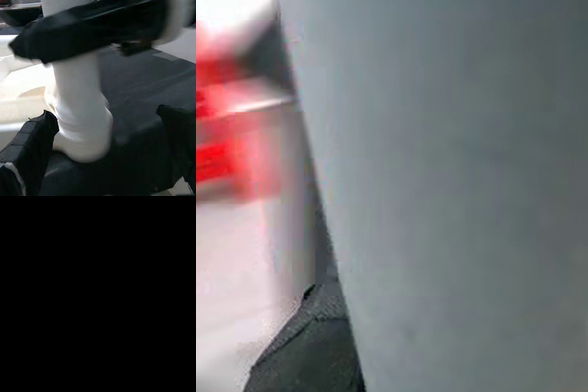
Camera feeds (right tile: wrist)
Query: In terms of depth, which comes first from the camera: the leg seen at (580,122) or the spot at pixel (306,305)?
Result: The leg seen at (580,122), I think.
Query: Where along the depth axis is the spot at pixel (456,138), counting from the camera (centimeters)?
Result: Maybe 4.2 centimeters.
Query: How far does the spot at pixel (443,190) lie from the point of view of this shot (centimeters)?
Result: I'd say 4.5 centimeters.
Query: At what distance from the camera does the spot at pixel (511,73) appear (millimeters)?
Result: Approximately 37 millimeters.
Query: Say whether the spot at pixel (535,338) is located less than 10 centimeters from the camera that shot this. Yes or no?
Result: Yes.
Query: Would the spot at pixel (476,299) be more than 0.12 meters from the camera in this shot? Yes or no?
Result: No.
